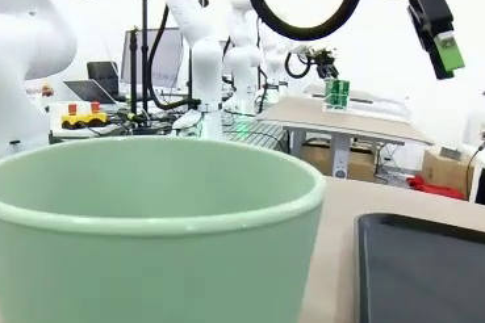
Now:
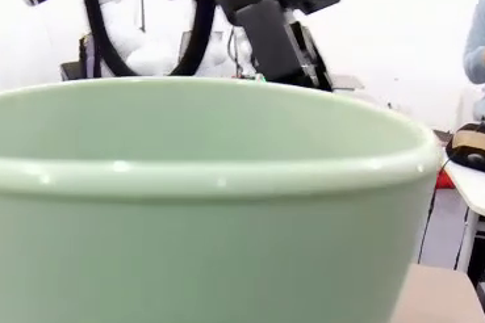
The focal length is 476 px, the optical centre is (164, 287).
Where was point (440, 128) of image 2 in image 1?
[448, 145]
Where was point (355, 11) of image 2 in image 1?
[373, 29]
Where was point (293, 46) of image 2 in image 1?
[444, 3]
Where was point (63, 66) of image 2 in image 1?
[90, 64]
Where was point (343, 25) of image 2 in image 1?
[361, 43]
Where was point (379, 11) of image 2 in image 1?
[395, 31]
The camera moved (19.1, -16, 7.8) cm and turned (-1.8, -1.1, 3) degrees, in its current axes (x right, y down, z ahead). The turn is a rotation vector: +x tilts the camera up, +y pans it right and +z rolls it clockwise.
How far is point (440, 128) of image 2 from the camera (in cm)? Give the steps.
In image 1: (448, 145)
Lens distortion: too large to triangulate
Estimated depth ≈ 375.0 cm
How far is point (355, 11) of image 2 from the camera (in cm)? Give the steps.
In image 1: (373, 29)
Lens distortion: too large to triangulate
Estimated depth ≈ 343.1 cm
